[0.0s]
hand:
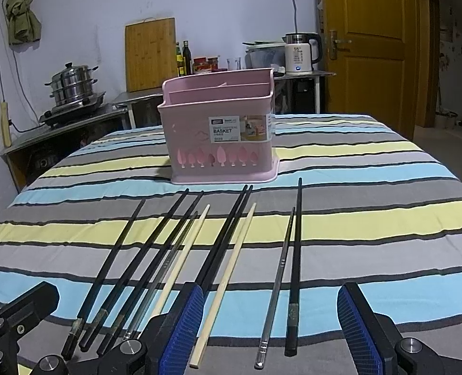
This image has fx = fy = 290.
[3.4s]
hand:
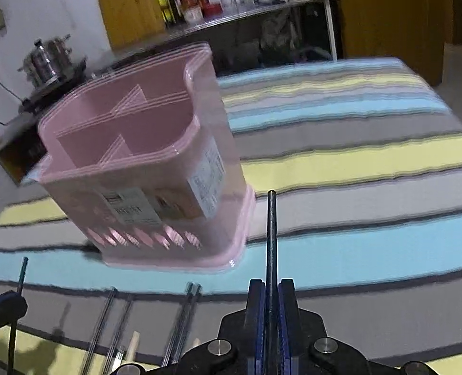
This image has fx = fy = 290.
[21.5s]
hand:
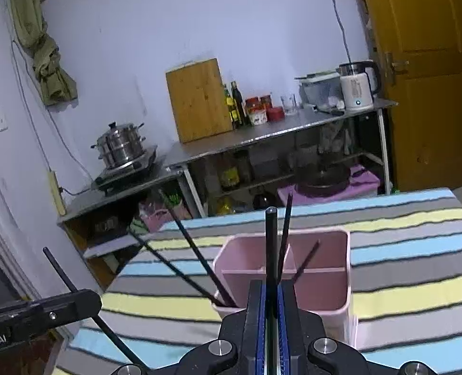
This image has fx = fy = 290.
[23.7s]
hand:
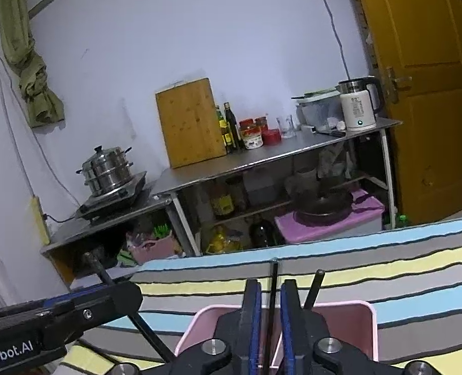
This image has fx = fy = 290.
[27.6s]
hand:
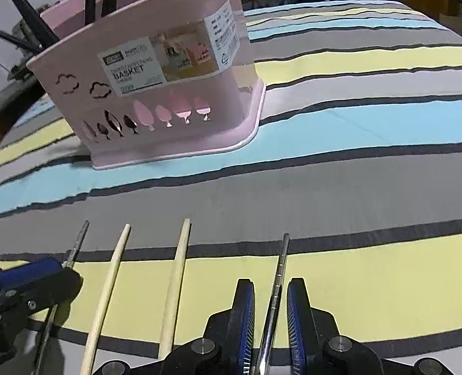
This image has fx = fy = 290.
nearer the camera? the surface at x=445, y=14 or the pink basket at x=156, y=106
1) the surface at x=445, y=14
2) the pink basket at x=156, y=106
2
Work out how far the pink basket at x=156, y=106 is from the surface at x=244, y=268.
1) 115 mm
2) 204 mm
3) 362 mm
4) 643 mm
1
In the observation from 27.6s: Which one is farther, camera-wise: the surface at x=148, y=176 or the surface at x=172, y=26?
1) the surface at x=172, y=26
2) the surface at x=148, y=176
2
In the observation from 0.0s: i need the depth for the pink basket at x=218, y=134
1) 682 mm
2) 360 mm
2
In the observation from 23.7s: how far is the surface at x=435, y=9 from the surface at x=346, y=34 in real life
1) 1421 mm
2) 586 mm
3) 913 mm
2
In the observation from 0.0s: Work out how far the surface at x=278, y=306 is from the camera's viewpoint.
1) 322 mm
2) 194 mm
2
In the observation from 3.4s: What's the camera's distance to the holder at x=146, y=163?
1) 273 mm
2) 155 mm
2
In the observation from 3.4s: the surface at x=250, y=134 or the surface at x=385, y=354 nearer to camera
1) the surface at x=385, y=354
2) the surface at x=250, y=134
1
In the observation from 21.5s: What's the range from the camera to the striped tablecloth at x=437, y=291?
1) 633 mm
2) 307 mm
2
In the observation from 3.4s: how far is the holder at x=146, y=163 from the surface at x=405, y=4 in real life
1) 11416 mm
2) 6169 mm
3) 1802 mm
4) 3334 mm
3
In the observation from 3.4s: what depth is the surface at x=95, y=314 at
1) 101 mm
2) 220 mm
2
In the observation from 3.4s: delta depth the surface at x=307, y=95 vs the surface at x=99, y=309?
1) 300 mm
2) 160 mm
2
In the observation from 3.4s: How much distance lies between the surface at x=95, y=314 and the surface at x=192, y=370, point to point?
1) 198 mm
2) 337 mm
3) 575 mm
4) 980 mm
1
